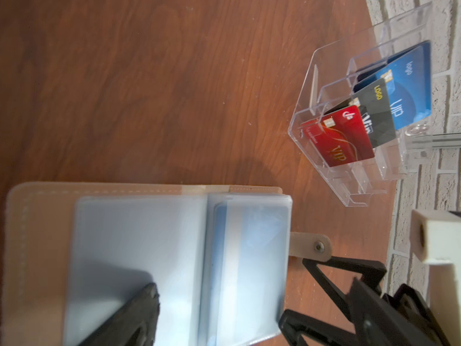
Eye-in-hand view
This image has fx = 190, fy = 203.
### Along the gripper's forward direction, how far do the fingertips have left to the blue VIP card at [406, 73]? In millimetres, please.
Still 128 mm.

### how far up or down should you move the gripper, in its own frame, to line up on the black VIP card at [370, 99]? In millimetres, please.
Move 68 mm up.

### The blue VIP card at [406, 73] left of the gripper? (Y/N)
N.

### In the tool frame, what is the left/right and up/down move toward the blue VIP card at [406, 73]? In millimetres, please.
It's 133 mm right and 88 mm up in the gripper's frame.

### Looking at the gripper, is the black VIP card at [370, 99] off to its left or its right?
Pretty sure it's right.

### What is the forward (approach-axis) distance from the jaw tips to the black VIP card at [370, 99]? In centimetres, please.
13.0 cm along the approach axis.

